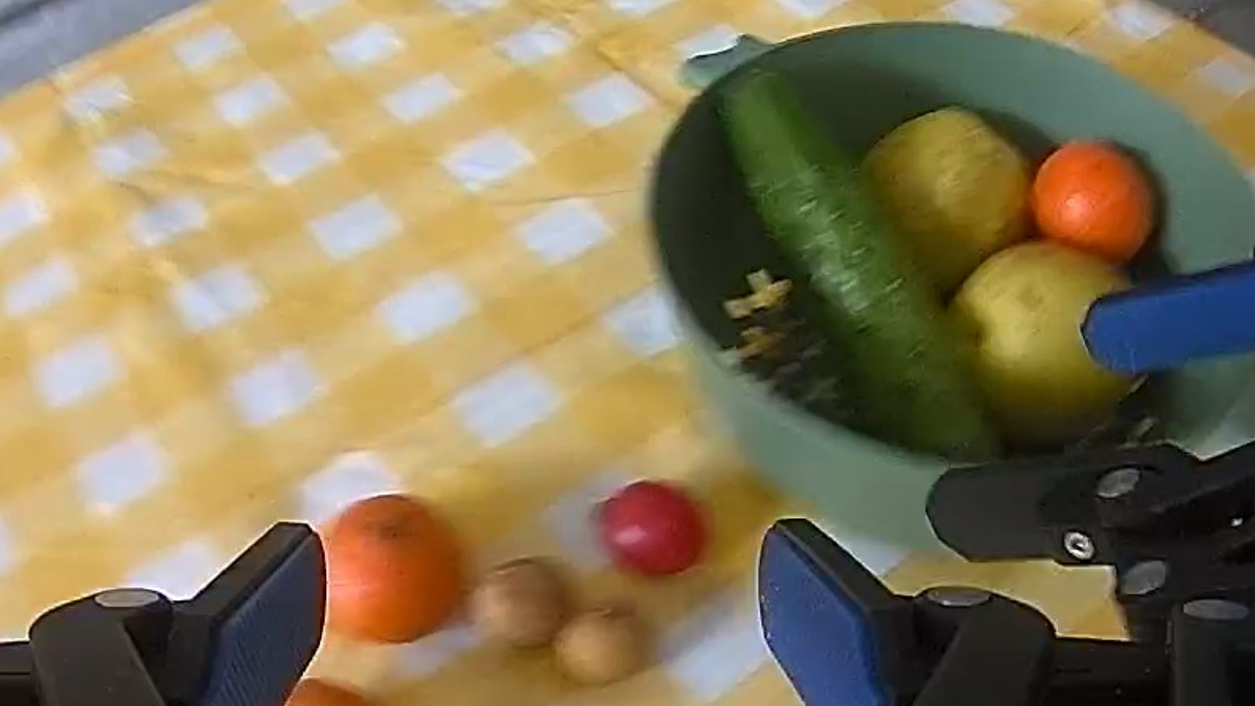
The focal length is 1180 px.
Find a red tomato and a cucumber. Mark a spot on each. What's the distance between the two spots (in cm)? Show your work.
Red tomato: pixel (653, 525), depth ≈ 33.6 cm
Cucumber: pixel (819, 213), depth ≈ 34.8 cm
Difference across the image ≈ 10.5 cm
Depth difference = 34.8 - 33.6 = 1.2 cm
Distance = sqrt(difference across the image^2 + depth difference^2) = sqrt(10.5^2 + 1.2^2) = 10.6 cm
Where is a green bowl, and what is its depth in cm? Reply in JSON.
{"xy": [863, 78], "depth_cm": 40.3}
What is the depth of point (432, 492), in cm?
37.6
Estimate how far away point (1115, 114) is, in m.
0.376
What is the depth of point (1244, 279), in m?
0.198
